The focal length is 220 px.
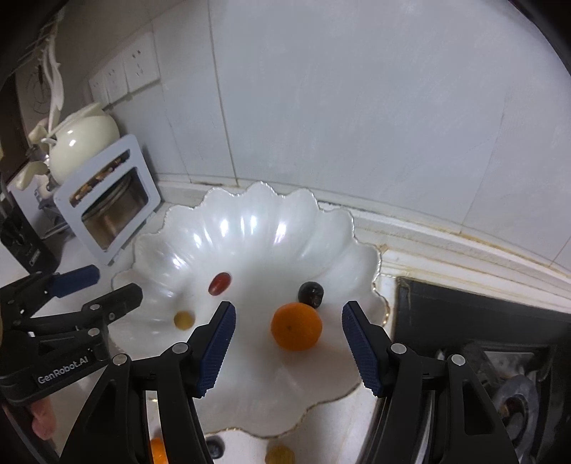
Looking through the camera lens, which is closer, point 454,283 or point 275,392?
point 275,392

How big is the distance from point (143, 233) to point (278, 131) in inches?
11.89

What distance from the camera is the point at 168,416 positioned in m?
0.041

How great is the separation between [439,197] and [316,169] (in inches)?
6.41

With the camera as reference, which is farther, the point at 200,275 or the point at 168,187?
the point at 168,187

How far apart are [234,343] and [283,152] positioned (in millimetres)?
234

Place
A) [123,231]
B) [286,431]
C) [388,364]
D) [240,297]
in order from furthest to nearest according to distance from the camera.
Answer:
[123,231] → [240,297] → [286,431] → [388,364]

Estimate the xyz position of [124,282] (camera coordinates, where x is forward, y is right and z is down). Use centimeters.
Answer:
(19.8, -18.6, 4.3)

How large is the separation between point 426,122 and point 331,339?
0.793ft

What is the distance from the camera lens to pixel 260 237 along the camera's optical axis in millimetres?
291

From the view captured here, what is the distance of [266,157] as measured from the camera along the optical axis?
28.0 centimetres

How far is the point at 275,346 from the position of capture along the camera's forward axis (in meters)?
0.205

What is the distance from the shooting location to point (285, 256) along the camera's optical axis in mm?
280

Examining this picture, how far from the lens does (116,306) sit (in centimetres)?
10.8

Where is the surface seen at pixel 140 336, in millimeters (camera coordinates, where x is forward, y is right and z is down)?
(177, -153, 94)

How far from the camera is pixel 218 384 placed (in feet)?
0.573

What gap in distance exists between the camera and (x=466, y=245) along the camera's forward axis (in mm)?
234

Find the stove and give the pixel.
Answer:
(482, 321)
